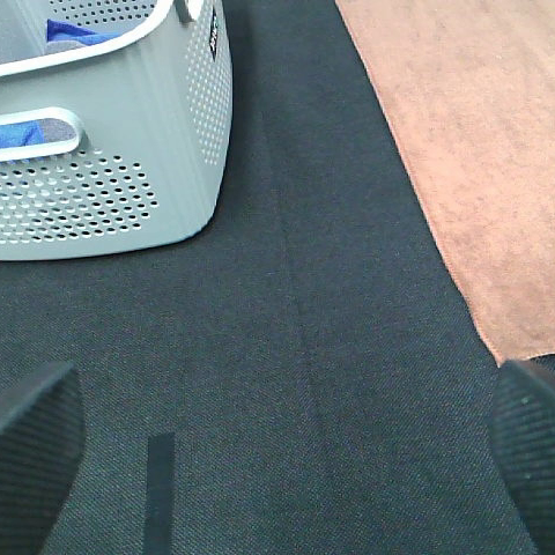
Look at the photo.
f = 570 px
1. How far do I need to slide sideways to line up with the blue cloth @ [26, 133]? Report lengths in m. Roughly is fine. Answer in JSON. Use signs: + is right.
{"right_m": -0.20}
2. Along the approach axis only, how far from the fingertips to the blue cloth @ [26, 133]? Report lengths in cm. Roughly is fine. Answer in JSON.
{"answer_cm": 35}
